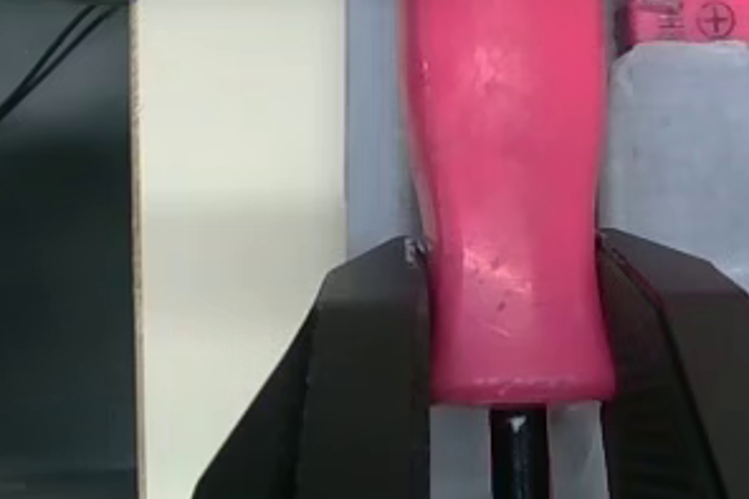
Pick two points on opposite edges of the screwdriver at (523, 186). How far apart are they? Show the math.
Real size ≈ 1.8 cm
Endpoints: (416, 193), (595, 182)
Apparent size = √((595 - 416)² + (193 - 182)²) = 179 px
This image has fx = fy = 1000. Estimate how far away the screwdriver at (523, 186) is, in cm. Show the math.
Depth = focal length · real size / apparent size = 1000 · 1.8 / 179 = 10.1 cm
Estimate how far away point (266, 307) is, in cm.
13.6
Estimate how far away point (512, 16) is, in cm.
9.8
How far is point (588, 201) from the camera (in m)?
0.097
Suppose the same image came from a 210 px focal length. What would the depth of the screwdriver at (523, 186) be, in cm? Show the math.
Depth = focal length · real size / apparent size = 210 · 1.8 / 179 = 2.1 cm
